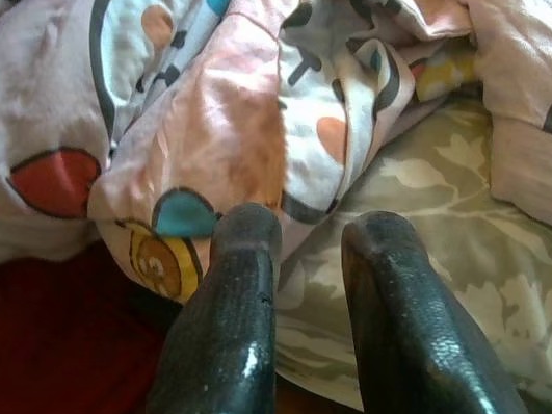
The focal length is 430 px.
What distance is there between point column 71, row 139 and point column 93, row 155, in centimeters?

1.9

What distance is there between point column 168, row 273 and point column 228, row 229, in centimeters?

20.3

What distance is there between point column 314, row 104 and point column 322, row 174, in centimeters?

4.3

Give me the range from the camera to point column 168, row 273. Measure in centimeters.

28.3

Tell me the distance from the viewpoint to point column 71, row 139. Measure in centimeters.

29.7

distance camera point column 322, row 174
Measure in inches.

9.8

